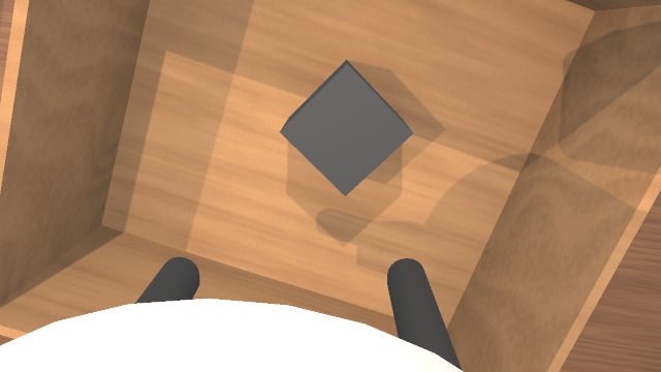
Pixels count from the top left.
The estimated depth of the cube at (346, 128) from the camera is 6.4 in.
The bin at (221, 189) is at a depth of 8.0 in.
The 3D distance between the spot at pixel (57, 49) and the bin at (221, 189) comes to 3.4 in.
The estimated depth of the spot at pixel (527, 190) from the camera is 7.4 in.
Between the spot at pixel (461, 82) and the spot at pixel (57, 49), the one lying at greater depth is the spot at pixel (461, 82).
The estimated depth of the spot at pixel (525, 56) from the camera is 7.3 in.
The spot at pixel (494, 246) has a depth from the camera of 7.9 in.
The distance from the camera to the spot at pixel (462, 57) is 7.3 in.
